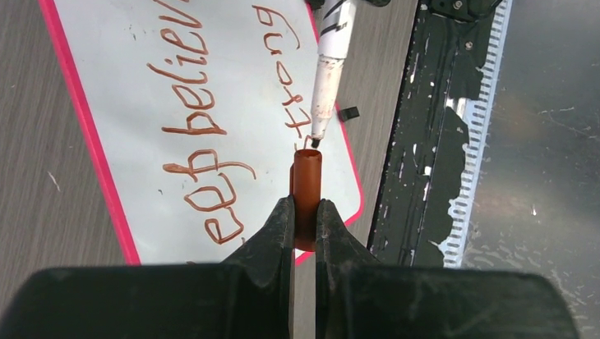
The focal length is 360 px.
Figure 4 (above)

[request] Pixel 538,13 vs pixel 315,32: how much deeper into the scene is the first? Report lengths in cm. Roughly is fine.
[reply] 7 cm
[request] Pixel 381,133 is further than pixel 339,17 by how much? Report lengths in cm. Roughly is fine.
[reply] 35 cm
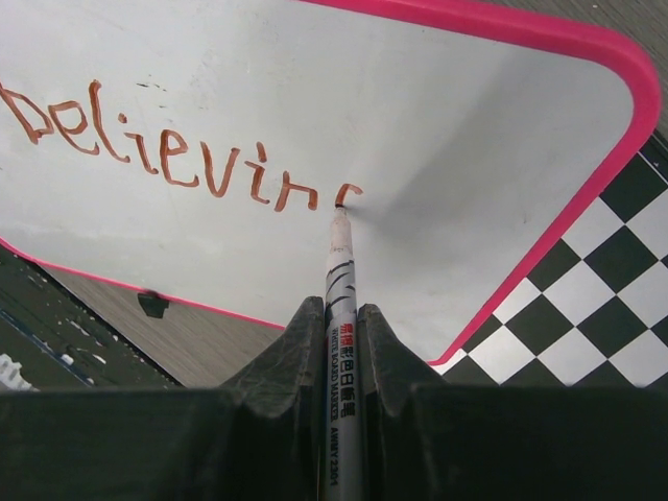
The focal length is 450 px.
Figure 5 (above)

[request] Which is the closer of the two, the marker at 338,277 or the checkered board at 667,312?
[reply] the marker
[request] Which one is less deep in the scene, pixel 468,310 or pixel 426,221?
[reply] pixel 426,221
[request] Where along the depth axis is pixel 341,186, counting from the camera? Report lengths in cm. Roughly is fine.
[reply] 17 cm
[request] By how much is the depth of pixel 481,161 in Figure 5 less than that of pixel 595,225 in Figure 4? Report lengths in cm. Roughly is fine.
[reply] 36 cm
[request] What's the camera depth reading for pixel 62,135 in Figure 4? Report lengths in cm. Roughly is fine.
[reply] 40 cm
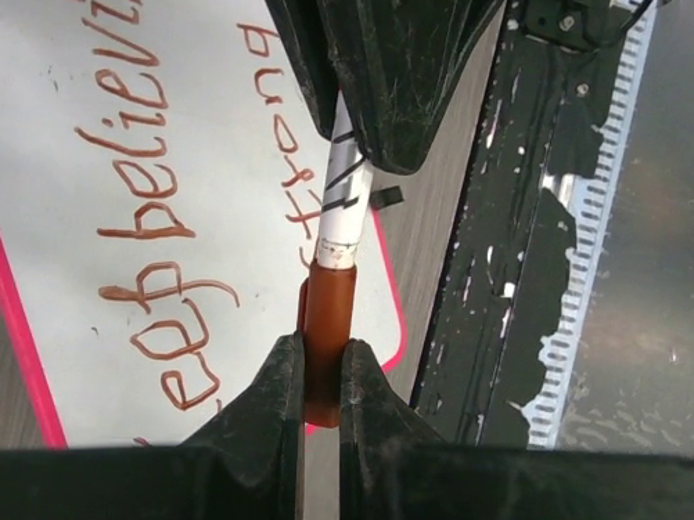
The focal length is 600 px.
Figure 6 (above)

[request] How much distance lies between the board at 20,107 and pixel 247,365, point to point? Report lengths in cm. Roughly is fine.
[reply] 16 cm
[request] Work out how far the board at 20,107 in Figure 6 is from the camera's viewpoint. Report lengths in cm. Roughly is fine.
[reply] 23 cm
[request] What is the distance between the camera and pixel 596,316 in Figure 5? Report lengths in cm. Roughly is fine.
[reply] 31 cm
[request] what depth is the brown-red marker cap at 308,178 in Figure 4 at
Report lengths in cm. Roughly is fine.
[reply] 14 cm
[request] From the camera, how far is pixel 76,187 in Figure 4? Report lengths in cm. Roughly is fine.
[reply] 41 cm
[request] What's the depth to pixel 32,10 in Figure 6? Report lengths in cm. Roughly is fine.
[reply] 24 cm
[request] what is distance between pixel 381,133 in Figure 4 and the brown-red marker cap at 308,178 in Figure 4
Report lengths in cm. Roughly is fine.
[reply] 34 cm
